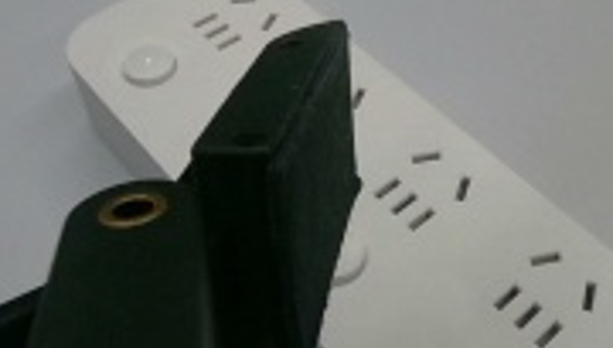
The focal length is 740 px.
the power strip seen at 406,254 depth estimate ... 18.1 cm
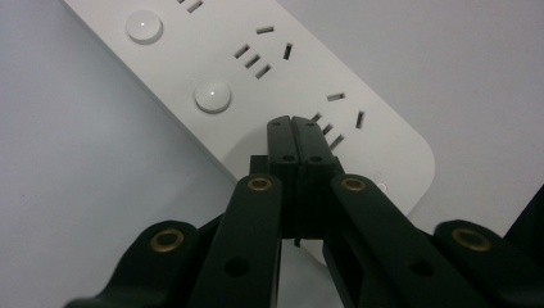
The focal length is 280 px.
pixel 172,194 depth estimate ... 13.4 cm
